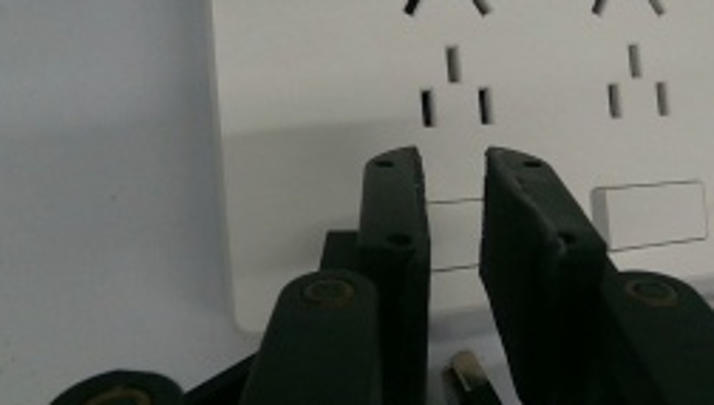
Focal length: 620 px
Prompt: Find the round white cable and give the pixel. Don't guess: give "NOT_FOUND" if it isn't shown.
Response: NOT_FOUND

